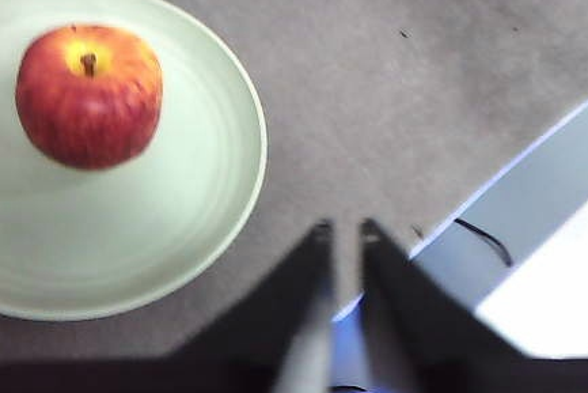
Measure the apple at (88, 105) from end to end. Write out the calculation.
Real size ≈ 7.4 cm
Edges: (88, 25), (88, 169)
Size in the image = 169 - 25 = 144 px
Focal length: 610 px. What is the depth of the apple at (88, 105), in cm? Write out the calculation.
Depth = focal length · real size / size in the image = 610 · 7.4 / 144 = 31.3 cm
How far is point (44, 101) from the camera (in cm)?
29.3
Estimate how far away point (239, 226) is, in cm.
33.7
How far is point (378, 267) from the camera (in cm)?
10.5
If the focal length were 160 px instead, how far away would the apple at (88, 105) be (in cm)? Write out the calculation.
Depth = focal length · real size / size in the image = 160 · 7.4 / 144 = 8.2 cm
